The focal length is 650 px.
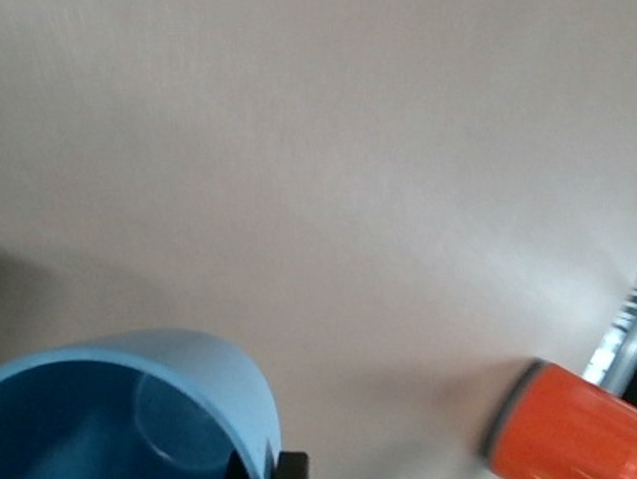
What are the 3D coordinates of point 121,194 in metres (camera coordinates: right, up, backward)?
(-0.079, 0.018, -0.263)

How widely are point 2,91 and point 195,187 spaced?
9.8 centimetres

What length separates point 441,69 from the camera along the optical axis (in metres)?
0.412

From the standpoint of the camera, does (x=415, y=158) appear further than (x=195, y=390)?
Yes

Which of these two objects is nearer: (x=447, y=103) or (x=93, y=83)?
(x=93, y=83)

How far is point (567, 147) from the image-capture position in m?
0.654

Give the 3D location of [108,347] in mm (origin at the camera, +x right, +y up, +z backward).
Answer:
(-51, -26, -156)

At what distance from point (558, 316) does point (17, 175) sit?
828mm

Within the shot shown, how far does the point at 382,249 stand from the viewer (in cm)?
44.8

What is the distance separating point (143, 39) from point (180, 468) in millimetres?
160

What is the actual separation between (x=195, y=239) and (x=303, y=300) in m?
0.110

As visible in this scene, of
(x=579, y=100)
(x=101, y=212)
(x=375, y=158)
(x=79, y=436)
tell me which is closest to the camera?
(x=79, y=436)

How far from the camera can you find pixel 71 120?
0.233 meters

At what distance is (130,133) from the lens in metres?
0.255

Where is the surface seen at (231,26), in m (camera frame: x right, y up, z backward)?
(-0.036, 0.088, -0.272)

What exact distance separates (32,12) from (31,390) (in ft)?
0.389

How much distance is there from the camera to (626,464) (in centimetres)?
80.3

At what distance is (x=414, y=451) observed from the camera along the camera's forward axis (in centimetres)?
67.4

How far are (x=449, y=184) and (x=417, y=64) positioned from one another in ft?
0.394

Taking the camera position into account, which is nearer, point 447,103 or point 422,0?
point 422,0

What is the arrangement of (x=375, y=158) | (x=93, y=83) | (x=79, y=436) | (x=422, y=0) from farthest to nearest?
(x=375, y=158), (x=422, y=0), (x=93, y=83), (x=79, y=436)

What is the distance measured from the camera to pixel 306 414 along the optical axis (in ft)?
1.508

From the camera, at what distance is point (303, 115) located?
1.080 ft
